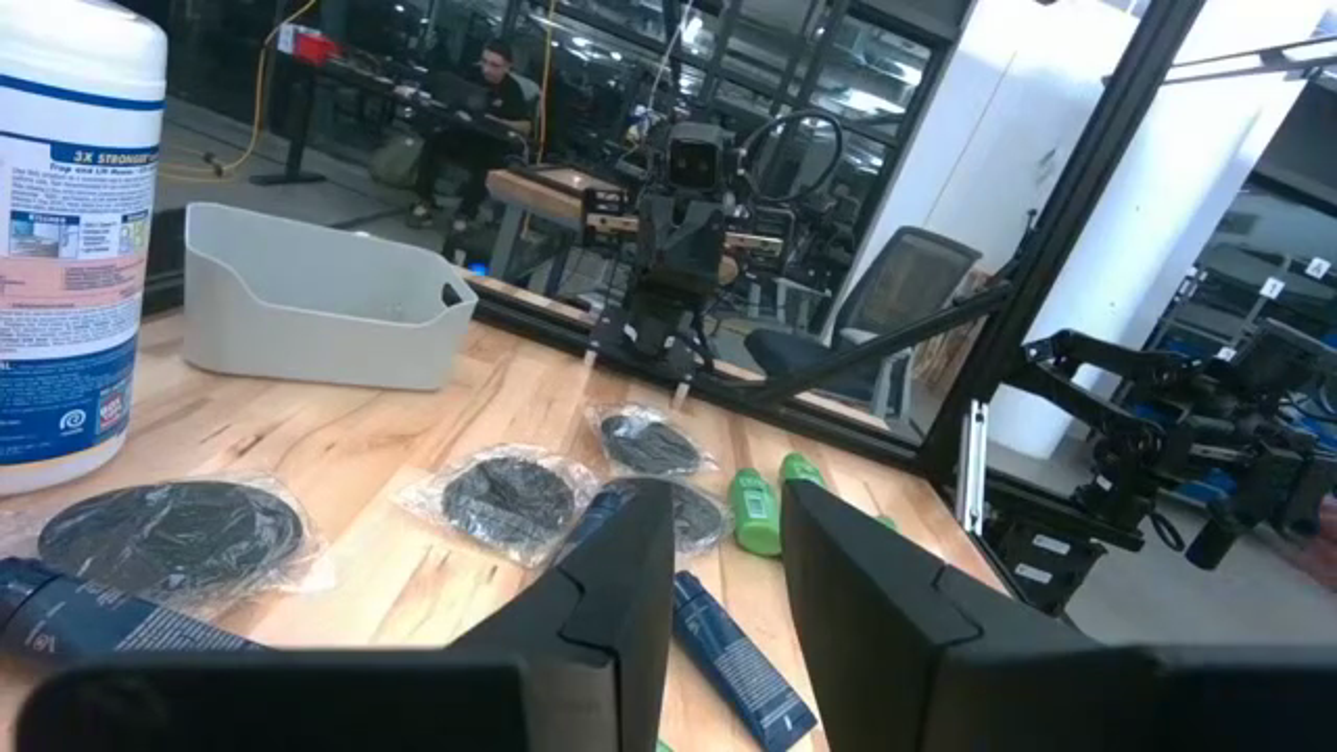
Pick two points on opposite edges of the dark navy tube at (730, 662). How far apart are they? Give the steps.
True span ~ 3.0 cm
Endpoints: (710, 678), (753, 644)
Span in the image = sqrt((753 - 710)**2 + (678 - 644)**2) = 55 px
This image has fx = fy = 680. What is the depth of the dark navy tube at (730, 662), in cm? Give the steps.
Depth = focal length * true span / span in the image = 680 * 3.0 / 55 = 37.1 cm
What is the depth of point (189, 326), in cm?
44.3
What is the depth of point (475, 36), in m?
3.903
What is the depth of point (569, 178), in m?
2.347
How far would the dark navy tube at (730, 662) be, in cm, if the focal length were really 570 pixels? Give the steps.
Depth = focal length * true span / span in the image = 570 * 3.0 / 55 = 31.1 cm
